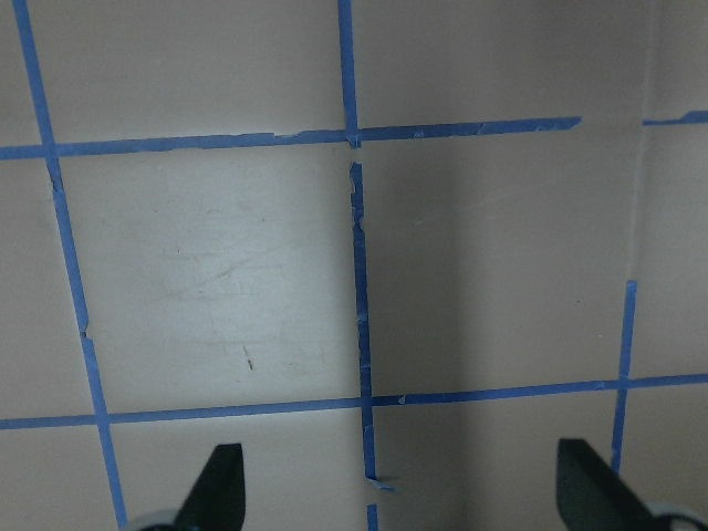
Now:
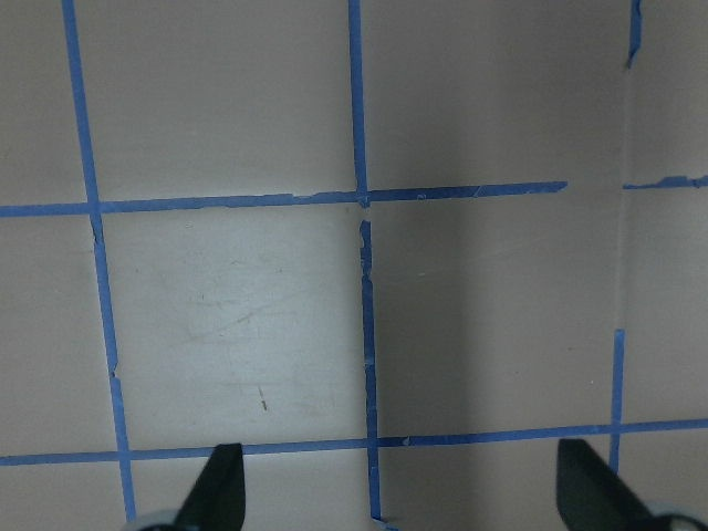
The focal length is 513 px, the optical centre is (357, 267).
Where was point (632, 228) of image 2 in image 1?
[650, 169]
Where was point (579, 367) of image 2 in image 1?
[586, 321]
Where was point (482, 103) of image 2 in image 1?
[489, 25]
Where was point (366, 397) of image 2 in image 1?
[359, 355]
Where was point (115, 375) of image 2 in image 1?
[87, 335]
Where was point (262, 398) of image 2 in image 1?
[248, 357]
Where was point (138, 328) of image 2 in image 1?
[109, 284]
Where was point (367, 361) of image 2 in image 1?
[360, 316]
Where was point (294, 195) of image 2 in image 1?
[276, 134]
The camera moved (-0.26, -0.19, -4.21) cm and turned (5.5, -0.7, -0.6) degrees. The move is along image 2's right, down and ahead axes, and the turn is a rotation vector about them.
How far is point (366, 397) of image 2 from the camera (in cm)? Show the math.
Same point in image 1: (359, 355)
Lens distortion: small
Corrected for the turn = (359, 355) rotated by (-5.5, 0.7, 0.6) degrees = (364, 407)
Parallax in y = 407 - 397 = 10 px
Pixels from centre = 407 - 267 = 140 px
Depth = (focal length * move down - pixels from centre * move ahead) / parallax = (513 * (-0.19) - 140 * (-4.21)) / 10 = (-97.47 - (-589.4)) / 10 = 491.93 / 10 = 49.2 cm
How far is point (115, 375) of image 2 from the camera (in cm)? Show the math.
Same point in image 1: (87, 335)
Lens distortion: small
Corrected for the turn = (87, 335) rotated by (-5.5, 0.7, 0.6) degrees = (89, 382)
Parallax in x = 89 - 115 = -26 px
Pixels from centre = 89 - 357 = -268 px
Depth = (focal length * move right - pixels from centre * move ahead) / parallax = (513 * (-0.26) - (-268) * (-4.21)) / (-26) = (-133.38 - 1128.28) / (-26) = -1261.66 / (-26) = 48.5 cm
